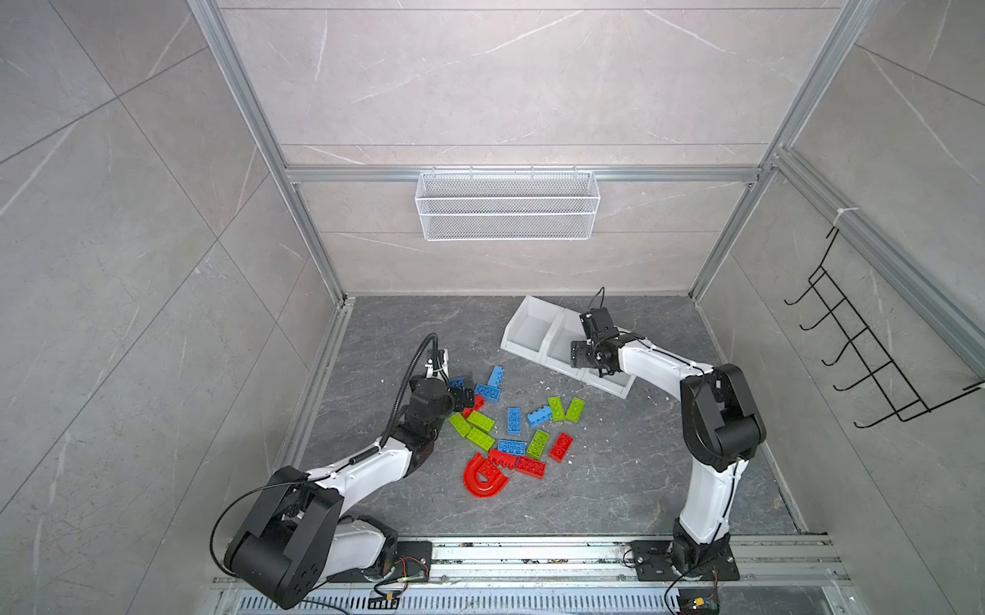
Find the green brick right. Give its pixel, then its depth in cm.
(535, 449), 88.2 cm
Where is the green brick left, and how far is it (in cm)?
(458, 423), 94.1 cm
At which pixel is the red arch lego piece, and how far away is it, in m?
(496, 479), 0.848 m
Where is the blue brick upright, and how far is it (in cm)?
(495, 380), 99.2 cm
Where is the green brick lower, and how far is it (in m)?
(480, 437), 0.905 m
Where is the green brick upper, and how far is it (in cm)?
(484, 422), 92.9 cm
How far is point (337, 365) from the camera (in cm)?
106.1
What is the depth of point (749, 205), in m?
0.989
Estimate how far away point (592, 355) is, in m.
0.835
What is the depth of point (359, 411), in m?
0.971
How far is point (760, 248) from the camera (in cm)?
97.4
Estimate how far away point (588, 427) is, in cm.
94.1
